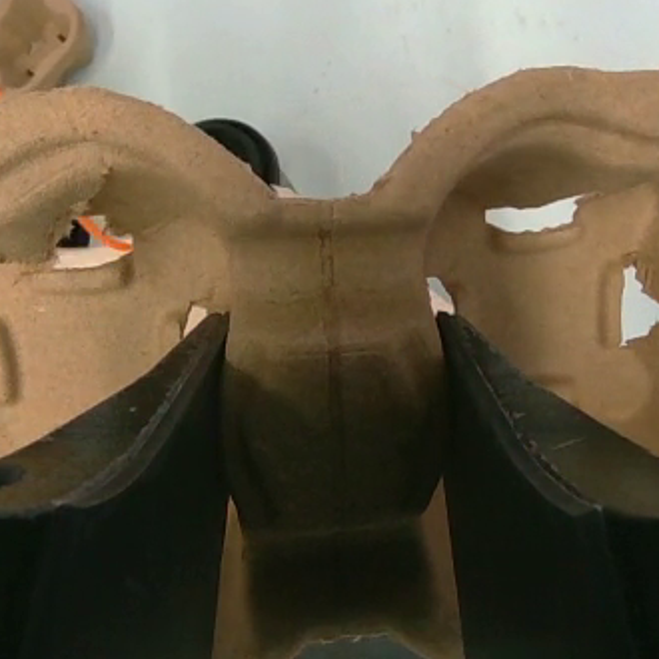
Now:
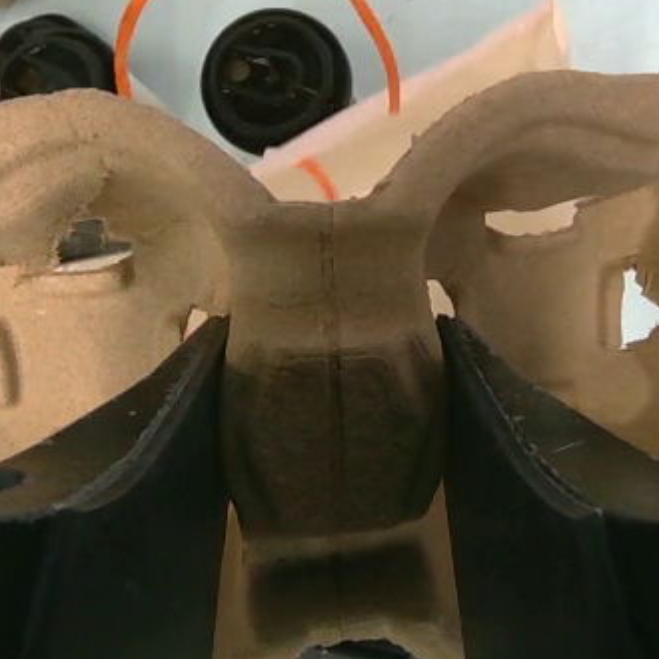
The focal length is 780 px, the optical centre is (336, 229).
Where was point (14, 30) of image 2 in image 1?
out of view
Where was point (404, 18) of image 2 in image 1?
[316, 110]
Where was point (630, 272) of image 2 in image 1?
moved
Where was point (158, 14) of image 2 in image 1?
hidden
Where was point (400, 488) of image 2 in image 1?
moved
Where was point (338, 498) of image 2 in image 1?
moved
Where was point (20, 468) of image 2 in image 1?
on the gripper
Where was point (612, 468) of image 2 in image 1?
on the gripper
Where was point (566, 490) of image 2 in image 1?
on the gripper
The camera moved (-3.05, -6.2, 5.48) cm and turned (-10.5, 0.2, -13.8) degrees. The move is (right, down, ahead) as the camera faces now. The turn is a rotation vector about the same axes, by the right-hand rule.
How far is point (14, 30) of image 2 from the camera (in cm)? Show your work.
Same point in image 1: out of view, so can't triangulate
Depth ≈ 58.6 cm
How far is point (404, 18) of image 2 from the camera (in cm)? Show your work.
Same point in image 1: (316, 110)
Lens distortion: small
Without the rotation = (316, 110) rotated by (10.5, -0.2, 13.8) degrees = (360, -43)
Shift in y = -43 − 18 = -61 px
Pixels from centre = -43 − 229 = -272 px
Depth = (focal length × move down − pixels from centre × move ahead) / shift = (780 × (-6.2) − (-272) × 5.48) / (-61) = (-4836 − (-1490.56)) / (-61) = -3345.44 / (-61) = 54.8 cm
